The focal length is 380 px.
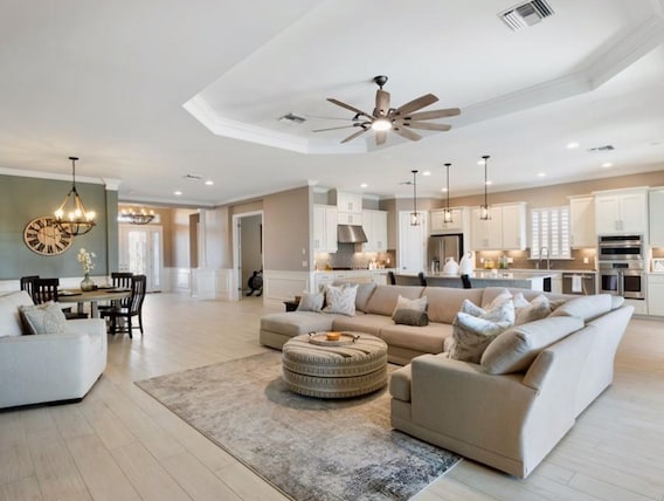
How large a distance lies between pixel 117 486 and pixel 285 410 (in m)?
1.31

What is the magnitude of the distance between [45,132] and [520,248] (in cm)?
899

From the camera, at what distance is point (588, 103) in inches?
156

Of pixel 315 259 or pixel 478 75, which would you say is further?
pixel 315 259

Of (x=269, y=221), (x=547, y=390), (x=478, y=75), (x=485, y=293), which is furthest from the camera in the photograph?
(x=269, y=221)

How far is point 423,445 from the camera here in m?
2.58

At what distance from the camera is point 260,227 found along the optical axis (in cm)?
1274

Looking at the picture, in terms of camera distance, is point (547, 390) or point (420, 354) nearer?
point (547, 390)

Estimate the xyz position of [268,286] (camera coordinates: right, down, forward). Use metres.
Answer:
(-1.56, 0.88, 9.40)

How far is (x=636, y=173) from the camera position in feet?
24.0

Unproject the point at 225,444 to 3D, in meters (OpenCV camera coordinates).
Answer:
(-0.75, 1.36, 2.69)

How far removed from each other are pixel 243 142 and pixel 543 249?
7.13 meters

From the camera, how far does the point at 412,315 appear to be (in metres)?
4.54

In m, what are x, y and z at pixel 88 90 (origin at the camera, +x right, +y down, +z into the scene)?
(-2.27, -1.49, 3.63)

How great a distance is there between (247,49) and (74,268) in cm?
666

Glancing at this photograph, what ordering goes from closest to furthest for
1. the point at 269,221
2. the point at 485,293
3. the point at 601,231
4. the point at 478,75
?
the point at 478,75, the point at 485,293, the point at 601,231, the point at 269,221

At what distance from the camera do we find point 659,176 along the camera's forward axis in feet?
23.1

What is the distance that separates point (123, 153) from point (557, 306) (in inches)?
240

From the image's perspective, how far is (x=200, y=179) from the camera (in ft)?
25.9

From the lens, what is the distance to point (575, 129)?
4.79m

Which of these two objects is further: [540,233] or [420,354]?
[540,233]

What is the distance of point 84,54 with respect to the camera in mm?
3010

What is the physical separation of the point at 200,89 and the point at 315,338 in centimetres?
264
